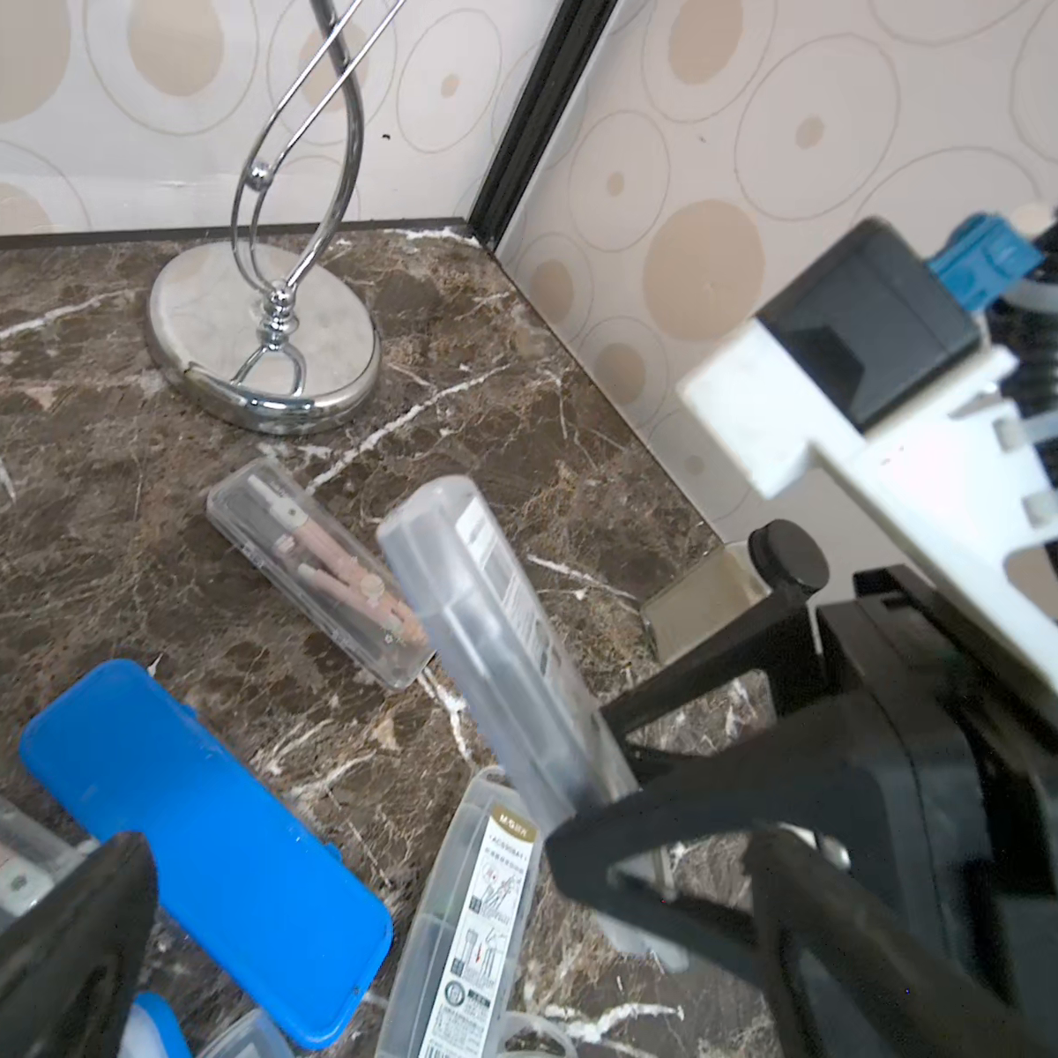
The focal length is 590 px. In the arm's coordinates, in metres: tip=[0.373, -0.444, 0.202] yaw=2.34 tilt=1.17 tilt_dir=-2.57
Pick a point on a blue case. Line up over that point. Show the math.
Blue case: at (264, 897)
Spot straight below the gripper: (262, 950)
Error right in the image ≈ -0.002 m
Error up in the image ≈ 0.016 m
Image right, in the arm's axes = (cos(yaw), sin(yaw)) = (cos(2.34), sin(2.34)) = (-0.696, 0.718)
Image up, in the arm's axes = (-sin(yaw), cos(yaw)) = (-0.718, -0.696)
Move = error right × image right + error up × image up = -0.002 × (-0.696, 0.718) + 0.016 × (-0.718, -0.696) = (-0.010, -0.013) m
Target = tip + move = (0.373, -0.444) + (-0.010, -0.013) = (0.363, -0.457) m
Length of the move = √((-0.010)² + (-0.013)²) = 0.016 m
Lined up before the move (within 0.02 m)? 0.016 < 0.02, so yes
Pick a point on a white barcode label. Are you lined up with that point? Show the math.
White barcode label: at (465, 1004)
Spot straight below the gripper: (262, 950)
Error right in the image ≈ 0.079 m
Error up in the image ≈ -0.014 m
Image right, in the arm's axes = (cos(yaw), sin(yaw)) = (cos(2.34), sin(2.34)) = (-0.696, 0.718)
Image up, in the arm's axes = (-sin(yaw), cos(yaw)) = (-0.718, -0.696)
Move = error right × image right + error up × image up = 0.079 × (-0.696, 0.718) + (-0.014) × (-0.718, -0.696) = (-0.045, 0.066) m
Target = tip + move = (0.373, -0.444) + (-0.045, 0.066) = (0.328, -0.378) m
Length of the move = √((-0.045)² + 0.066²) = 0.080 m
Lined up (within 0.02 m)? 0.080 ≥ 0.02, so no
